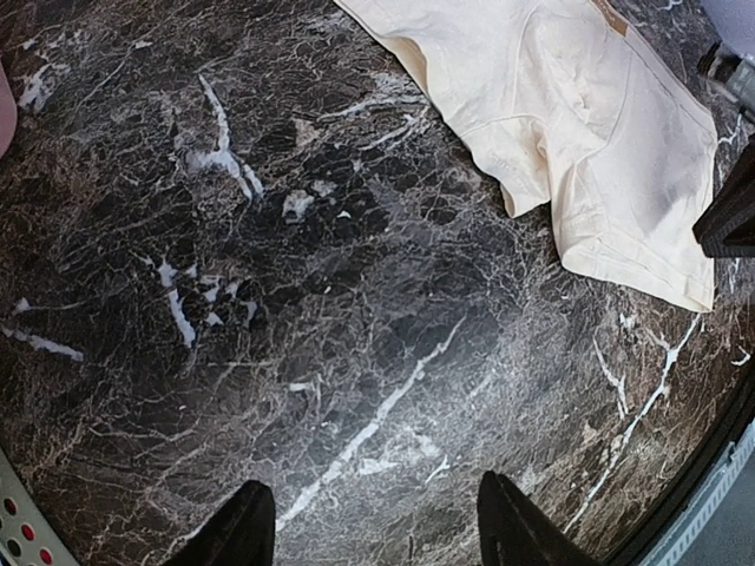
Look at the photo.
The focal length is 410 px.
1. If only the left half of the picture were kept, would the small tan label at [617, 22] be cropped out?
yes
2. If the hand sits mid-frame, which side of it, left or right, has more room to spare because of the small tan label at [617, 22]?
left
